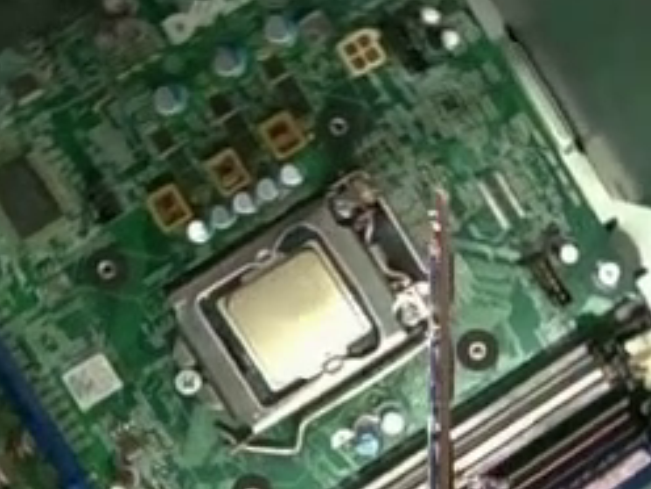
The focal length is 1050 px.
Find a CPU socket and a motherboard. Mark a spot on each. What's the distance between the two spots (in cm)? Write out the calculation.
CPU socket: at (316, 298), depth ≈ 28.7 cm
Motherboard: at (64, 316), depth ≈ 28.6 cm
Offset across the image ≈ 7.0 cm
Depth offset = 28.7 - 28.6 = 0.1 cm
Distance = √(offset across the image² + depth offset²) = √(7.0² + 0.1²) = 7.0 cm
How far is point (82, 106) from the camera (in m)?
0.287
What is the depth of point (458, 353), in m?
0.297
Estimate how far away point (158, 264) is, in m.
0.289
